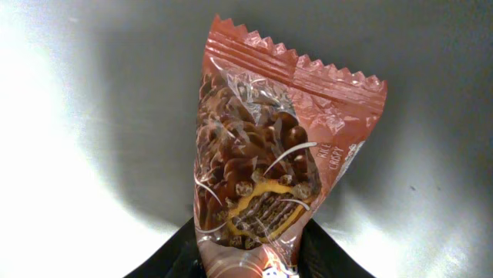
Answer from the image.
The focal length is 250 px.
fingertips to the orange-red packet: 2.0 in
